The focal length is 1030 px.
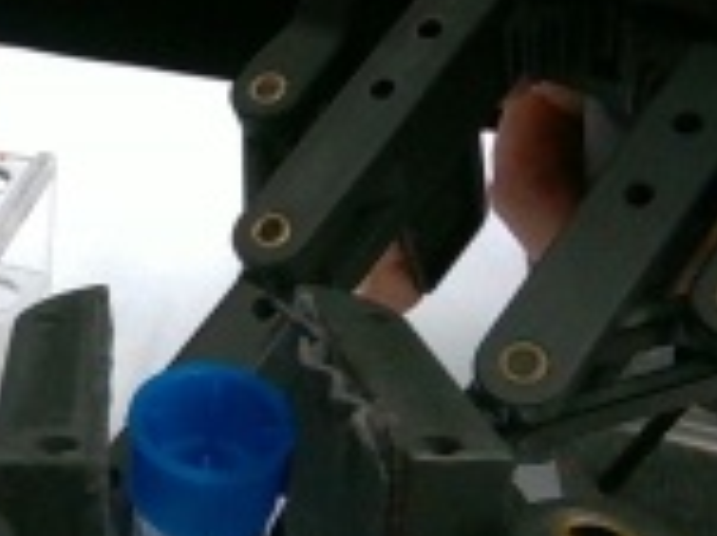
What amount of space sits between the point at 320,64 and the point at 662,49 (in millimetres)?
42

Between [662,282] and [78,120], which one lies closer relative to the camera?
[662,282]

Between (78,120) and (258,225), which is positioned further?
(78,120)

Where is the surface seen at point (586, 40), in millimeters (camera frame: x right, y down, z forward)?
(29, -30, 151)

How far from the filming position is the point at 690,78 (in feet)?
0.43

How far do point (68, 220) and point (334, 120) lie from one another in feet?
0.84

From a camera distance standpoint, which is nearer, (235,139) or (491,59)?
(491,59)

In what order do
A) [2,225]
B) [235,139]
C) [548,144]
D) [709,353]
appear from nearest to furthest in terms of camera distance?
[709,353] → [548,144] → [2,225] → [235,139]

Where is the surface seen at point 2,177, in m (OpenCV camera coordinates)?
(-0.095, -0.025, 0.267)

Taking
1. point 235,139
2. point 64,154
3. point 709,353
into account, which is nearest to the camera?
point 709,353

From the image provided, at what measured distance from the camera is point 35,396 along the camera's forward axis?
0.08 metres

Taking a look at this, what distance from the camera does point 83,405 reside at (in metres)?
0.08

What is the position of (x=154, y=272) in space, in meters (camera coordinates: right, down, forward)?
(-0.072, 0.001, 0.361)

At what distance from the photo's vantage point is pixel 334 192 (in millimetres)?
136

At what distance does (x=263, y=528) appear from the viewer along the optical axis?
0.352 feet

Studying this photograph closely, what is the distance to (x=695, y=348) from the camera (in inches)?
4.79

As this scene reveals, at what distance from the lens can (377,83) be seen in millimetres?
144

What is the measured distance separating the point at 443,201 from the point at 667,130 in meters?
0.04

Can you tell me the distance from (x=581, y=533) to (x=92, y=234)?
1.055 ft

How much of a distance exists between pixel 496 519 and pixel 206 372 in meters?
0.04

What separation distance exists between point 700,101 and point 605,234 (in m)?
0.02

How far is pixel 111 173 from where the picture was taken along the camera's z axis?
1.346 ft

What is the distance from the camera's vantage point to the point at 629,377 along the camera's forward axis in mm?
122
